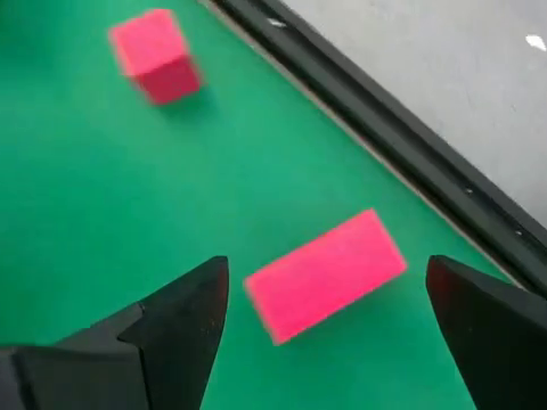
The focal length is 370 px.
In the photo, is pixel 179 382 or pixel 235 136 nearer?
pixel 179 382

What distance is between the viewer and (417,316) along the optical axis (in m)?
0.170

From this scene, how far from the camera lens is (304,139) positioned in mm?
194

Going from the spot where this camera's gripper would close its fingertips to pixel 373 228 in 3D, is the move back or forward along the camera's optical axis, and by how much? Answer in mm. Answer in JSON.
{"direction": "forward", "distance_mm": 44}

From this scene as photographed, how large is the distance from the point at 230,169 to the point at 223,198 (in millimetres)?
16

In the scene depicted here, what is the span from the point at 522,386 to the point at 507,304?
0.015 metres

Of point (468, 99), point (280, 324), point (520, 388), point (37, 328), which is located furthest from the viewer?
point (468, 99)

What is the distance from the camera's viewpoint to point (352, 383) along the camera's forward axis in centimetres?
16.7

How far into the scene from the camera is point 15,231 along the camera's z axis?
19.8cm

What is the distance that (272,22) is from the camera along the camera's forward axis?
0.629 ft

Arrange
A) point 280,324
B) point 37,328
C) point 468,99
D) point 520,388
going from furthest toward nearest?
point 468,99 → point 37,328 → point 280,324 → point 520,388

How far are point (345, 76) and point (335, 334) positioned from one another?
125 millimetres

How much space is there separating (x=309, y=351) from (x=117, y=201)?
124 millimetres

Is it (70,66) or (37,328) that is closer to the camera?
(37,328)

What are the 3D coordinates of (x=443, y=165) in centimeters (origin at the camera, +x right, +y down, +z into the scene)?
(8.0, -1.8, 16.7)

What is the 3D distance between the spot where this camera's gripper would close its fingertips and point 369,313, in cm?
7.8

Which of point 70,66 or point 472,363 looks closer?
point 472,363

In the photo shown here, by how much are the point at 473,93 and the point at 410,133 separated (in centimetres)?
93.0

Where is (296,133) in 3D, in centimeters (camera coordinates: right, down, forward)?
(1.3, -3.8, 19.5)

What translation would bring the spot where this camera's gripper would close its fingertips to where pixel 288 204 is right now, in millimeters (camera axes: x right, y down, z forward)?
(-8, -19, 79)

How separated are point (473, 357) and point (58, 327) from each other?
186mm

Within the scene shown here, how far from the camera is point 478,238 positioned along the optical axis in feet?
0.557

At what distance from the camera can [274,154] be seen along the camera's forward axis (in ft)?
0.636

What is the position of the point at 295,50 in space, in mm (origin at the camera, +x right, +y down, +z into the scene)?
(12, -79, 188)

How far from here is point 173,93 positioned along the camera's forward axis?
0.658ft

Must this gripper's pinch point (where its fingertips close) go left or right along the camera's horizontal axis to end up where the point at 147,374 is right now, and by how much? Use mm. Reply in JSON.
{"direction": "left", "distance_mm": 37}

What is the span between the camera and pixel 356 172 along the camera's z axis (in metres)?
0.187
